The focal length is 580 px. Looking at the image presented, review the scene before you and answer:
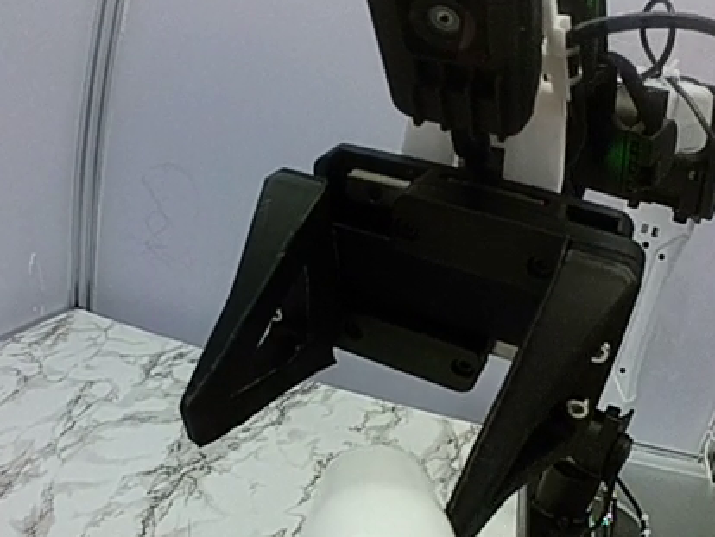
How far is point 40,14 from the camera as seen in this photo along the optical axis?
0.681 metres

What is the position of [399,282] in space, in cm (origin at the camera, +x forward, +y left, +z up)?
(18.5, -1.3, -0.4)

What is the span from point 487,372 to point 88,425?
50.7cm

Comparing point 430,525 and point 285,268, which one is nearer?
point 430,525

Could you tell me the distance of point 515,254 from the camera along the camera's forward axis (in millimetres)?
154

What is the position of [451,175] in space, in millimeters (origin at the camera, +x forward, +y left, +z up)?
(171, -28, 28)

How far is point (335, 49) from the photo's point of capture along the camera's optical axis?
737 mm

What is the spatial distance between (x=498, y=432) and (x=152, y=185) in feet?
2.722

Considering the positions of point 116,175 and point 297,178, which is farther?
point 116,175

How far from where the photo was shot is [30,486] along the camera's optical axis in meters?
0.462

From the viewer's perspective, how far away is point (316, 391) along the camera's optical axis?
760mm

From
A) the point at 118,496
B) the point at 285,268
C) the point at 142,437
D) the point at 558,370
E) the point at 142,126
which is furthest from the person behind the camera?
the point at 142,126

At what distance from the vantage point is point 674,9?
0.605 m

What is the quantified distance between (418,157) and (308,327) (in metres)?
0.063

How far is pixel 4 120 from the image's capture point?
673mm

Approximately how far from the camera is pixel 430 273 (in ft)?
0.585

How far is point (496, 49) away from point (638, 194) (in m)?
0.178

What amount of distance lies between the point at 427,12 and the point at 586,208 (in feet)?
0.246

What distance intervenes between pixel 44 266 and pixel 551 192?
856 millimetres

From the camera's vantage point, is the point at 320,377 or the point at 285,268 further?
the point at 320,377

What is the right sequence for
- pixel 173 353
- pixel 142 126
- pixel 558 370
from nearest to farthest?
pixel 558 370 → pixel 173 353 → pixel 142 126

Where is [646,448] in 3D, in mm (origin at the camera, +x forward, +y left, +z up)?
(726, -407, -252)

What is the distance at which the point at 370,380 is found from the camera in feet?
2.622
